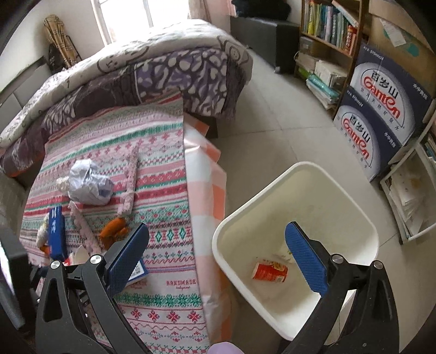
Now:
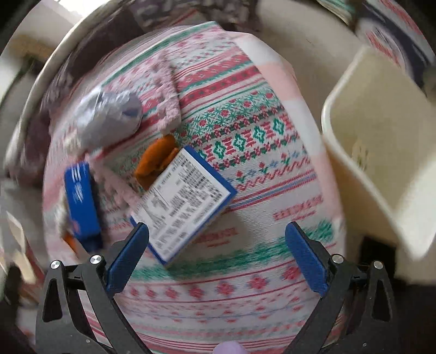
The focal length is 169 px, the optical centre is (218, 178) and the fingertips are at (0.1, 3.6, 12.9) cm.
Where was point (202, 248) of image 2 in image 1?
[128, 287]
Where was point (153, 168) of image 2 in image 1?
[110, 235]
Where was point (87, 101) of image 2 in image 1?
[80, 168]
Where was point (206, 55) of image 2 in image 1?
[162, 161]
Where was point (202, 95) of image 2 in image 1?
[147, 197]
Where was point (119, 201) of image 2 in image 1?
[87, 245]
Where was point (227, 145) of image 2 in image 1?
[151, 235]
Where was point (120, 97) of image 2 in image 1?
[100, 179]
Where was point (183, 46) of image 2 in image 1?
[153, 142]
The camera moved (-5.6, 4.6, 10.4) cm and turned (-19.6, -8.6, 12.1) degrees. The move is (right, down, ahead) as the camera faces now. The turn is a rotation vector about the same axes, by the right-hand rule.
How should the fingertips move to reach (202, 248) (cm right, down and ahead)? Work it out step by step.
Same point in image 1: (128, 287)
Lens distortion: too large to triangulate
Depth by eye: about 13.3 cm
Right of the camera: about -1.3 cm
Down from the camera: about 5.9 cm
From the fingertips = (right, down, depth) - fingertips = (-1.3, 5.9, 13.3) - (0.1, 3.6, 12.9) = (-1.4, 2.3, 0.4) cm
Between the fingers? no
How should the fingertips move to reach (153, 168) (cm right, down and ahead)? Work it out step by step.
Same point in image 1: (110, 235)
Lens distortion: too large to triangulate
Depth by eye: about 14.2 cm
Right of the camera: about -5.8 cm
Down from the camera: about -0.8 cm
From the fingertips = (right, down, depth) - fingertips = (-5.8, -0.8, 14.2) - (0.1, 3.6, 12.9) = (-5.9, -4.4, 1.3) cm
Between the fingers? no
